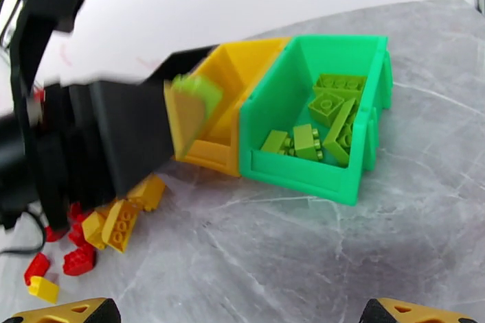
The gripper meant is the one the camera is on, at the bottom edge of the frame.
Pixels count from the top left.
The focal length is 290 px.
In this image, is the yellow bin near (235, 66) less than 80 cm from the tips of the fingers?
yes
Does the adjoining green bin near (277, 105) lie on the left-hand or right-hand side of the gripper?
right
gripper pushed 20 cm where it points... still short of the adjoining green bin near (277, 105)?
yes
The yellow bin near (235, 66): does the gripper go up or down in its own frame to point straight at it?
up
